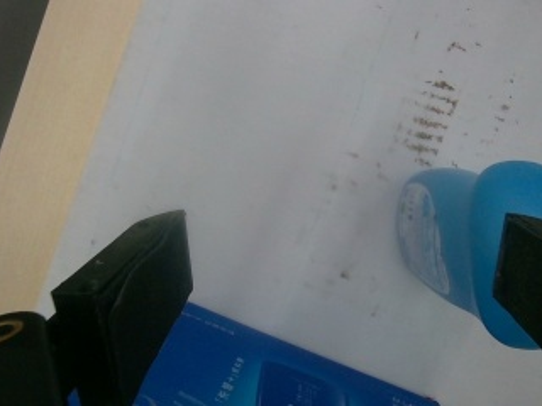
- camera-to-pixel column 160, row 203 distance: 33.1 cm.
- camera depth of pixel column 483, row 146: 29.3 cm.
- pixel column 271, row 153 behind pixel column 468, row 192 (depth): 14.3 cm.
- line length pixel column 468, row 192 to pixel column 483, row 146: 15.2 cm.
- distance from pixel column 200, row 192 to pixel column 92, row 181: 9.7 cm.
- pixel column 200, row 192 depth from viewpoint: 32.6 cm.
